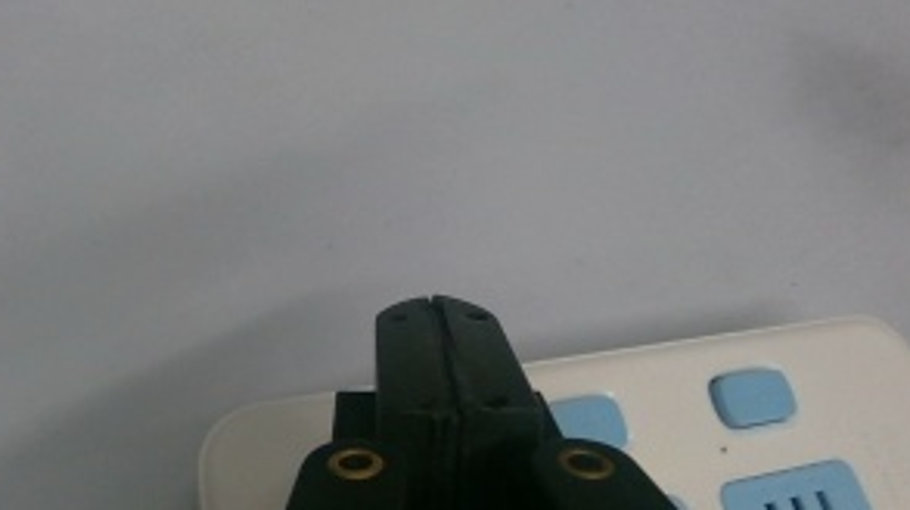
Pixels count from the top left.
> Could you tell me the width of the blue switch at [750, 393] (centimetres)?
Approximately 1.1 centimetres
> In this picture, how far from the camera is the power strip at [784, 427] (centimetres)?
Approximately 14.3 centimetres
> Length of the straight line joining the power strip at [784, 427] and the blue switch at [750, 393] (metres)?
Approximately 0.010 metres
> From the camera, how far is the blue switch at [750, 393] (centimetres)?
Approximately 14.5 centimetres
